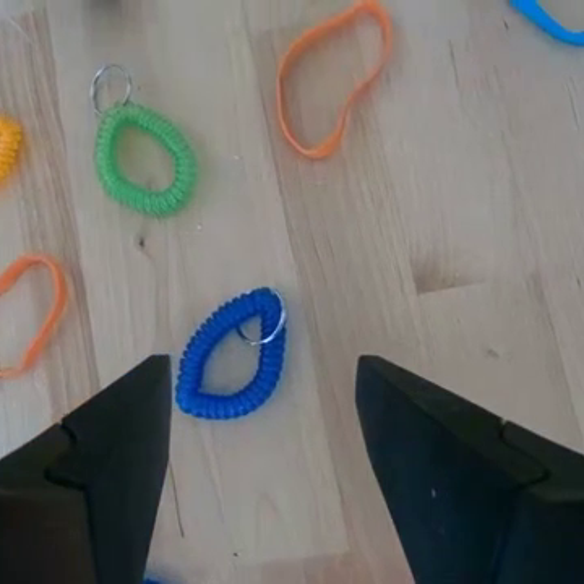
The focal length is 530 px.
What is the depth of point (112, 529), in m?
0.066
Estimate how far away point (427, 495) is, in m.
0.079
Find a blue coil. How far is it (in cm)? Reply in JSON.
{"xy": [258, 302], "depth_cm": 21.8}
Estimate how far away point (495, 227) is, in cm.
21.3
